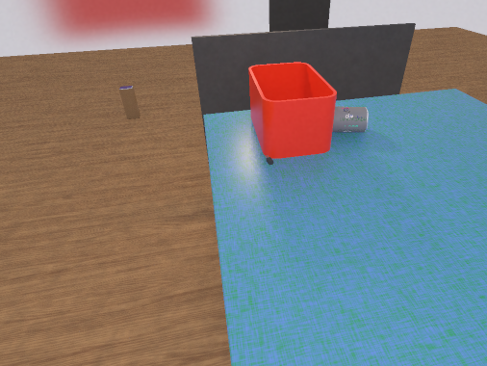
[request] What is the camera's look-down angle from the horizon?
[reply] Roughly 38°
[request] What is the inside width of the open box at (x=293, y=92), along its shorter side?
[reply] Roughly 17.3 cm
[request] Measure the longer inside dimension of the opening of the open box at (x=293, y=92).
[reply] Roughly 27.4 cm
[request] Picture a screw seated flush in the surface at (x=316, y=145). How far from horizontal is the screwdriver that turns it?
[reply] Roughly 0°
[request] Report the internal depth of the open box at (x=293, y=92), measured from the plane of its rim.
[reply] Roughly 15.0 cm
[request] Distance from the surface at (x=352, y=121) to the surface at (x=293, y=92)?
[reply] Roughly 24.3 cm
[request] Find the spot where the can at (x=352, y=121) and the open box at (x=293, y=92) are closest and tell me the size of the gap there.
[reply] Roughly 1.2 cm
